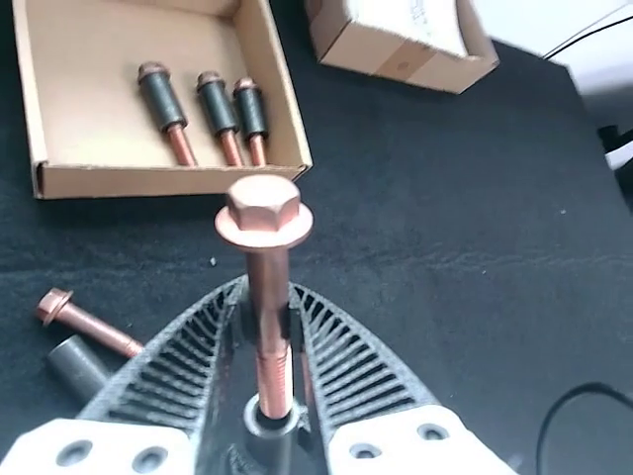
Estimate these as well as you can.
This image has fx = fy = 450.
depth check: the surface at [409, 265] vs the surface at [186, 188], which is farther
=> the surface at [409, 265]
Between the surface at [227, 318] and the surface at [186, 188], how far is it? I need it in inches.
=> 6.5 inches
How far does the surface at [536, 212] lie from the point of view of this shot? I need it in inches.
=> 19.1 inches
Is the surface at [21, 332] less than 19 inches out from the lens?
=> yep
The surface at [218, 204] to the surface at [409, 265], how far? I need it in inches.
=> 6.5 inches
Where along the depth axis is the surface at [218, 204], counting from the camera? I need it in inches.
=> 11.2 inches
